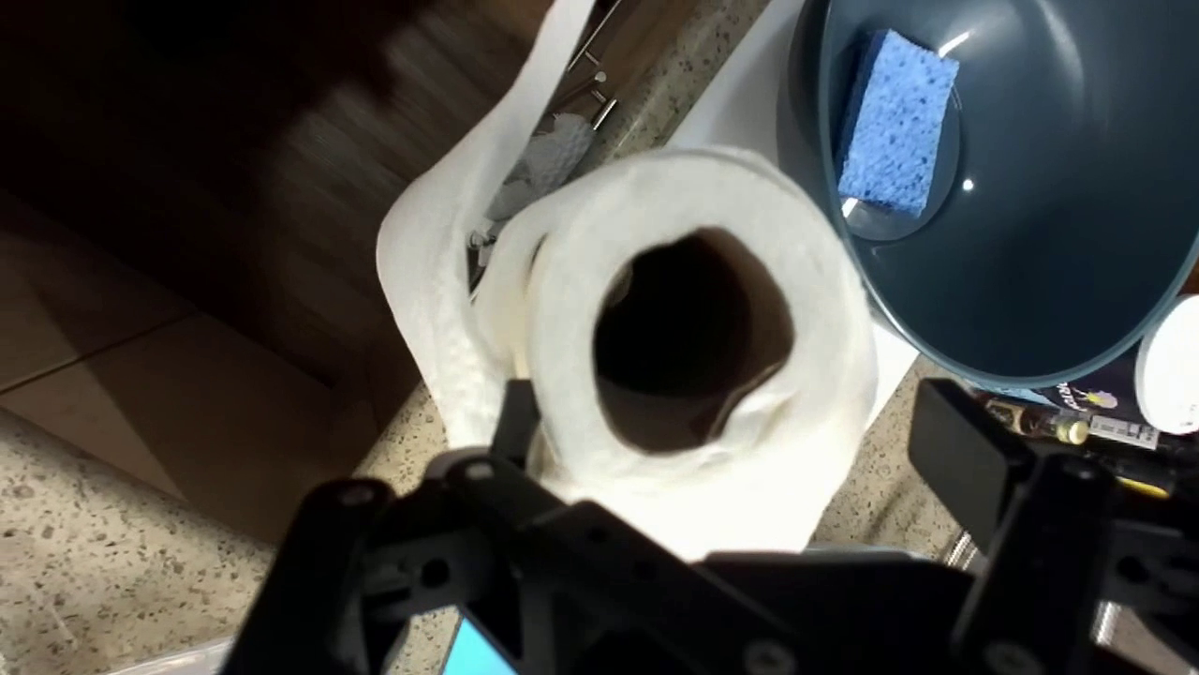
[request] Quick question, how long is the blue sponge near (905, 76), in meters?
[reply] In the real world, the longest dimension of the blue sponge near (905, 76) is about 0.103 m.
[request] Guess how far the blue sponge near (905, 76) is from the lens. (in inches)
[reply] The range from the camera to the blue sponge near (905, 76) is 17.4 in.
